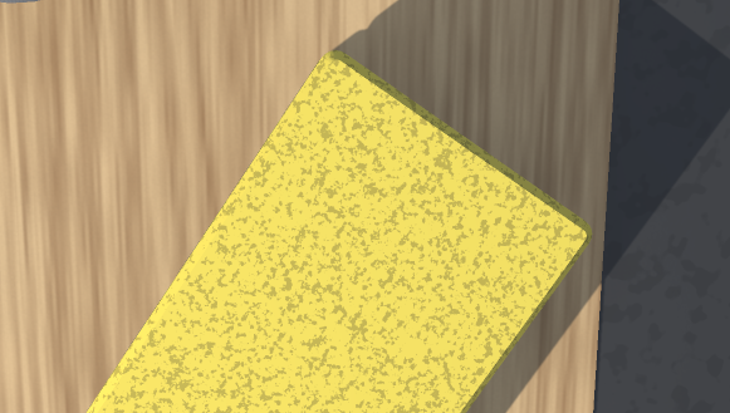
| the sponge seen at <327, 308> depth estimate | 0.181 m |
| the spot at pixel <387, 252> distance to camera | 0.180 m |
| the spot at pixel <514, 335> depth value | 0.186 m |
| deeper of the spot at pixel <510, 304> and the spot at pixel <621, 211> | the spot at pixel <621, 211> |
| the spot at pixel <308, 274> or the spot at pixel <705, 412> farther away | the spot at pixel <705, 412> |
